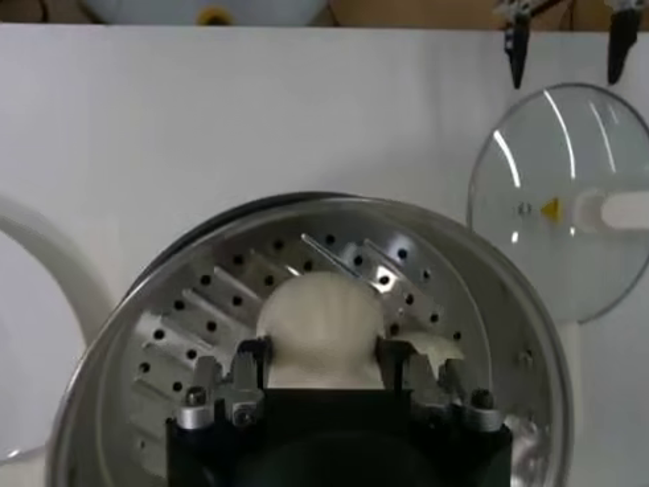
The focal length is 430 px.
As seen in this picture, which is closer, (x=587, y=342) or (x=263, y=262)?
(x=263, y=262)

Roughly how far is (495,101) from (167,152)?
365mm

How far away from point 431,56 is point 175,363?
0.403 m

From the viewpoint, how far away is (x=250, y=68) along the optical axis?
1.371 feet

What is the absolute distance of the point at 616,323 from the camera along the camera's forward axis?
0.585 metres

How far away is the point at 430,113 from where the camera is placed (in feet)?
1.569

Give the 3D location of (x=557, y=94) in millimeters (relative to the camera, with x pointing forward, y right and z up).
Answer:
(525, 276, 176)

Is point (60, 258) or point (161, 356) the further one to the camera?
point (60, 258)

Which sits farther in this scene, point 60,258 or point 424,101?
point 424,101

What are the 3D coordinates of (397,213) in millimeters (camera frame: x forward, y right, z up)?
(233, 38, 16)

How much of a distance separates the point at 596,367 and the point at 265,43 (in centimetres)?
57.3

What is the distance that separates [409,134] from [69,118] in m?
0.334

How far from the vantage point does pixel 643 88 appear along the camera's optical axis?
1.841 ft

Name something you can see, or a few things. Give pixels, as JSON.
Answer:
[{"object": "steamed baozi", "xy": [321, 318]}]

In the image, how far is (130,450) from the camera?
0.900ft

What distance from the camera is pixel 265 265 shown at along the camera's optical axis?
28.6 centimetres

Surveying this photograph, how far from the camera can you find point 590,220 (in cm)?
50.1

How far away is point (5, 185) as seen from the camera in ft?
1.194
